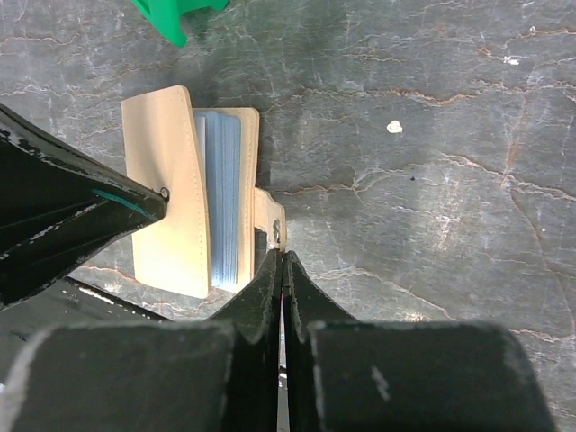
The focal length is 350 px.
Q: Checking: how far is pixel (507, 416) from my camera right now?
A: 2.9 centimeters
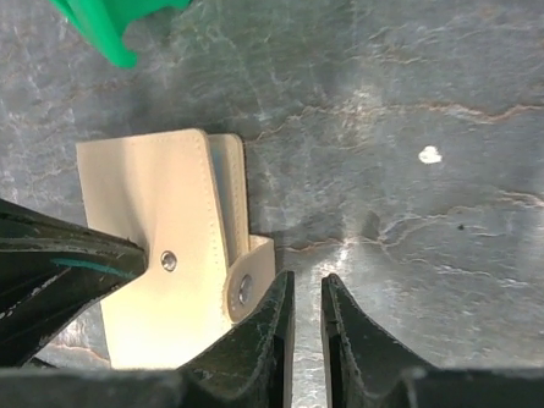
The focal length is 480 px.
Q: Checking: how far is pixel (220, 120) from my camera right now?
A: 19.8 centimeters
